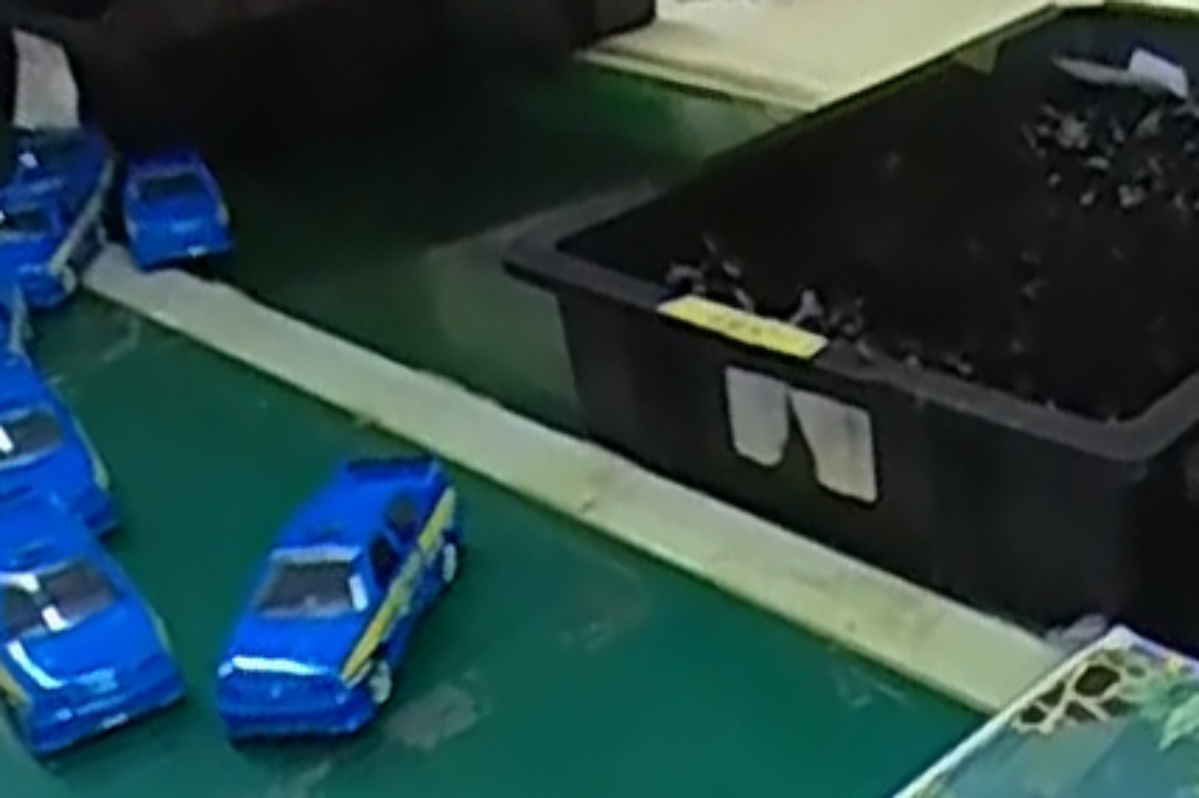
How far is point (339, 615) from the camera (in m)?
0.631
